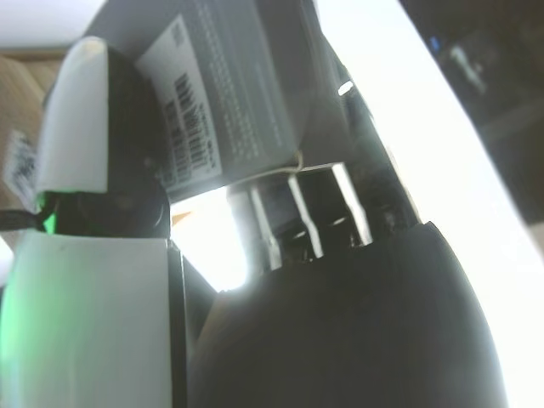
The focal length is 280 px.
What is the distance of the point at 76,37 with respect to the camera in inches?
7.11
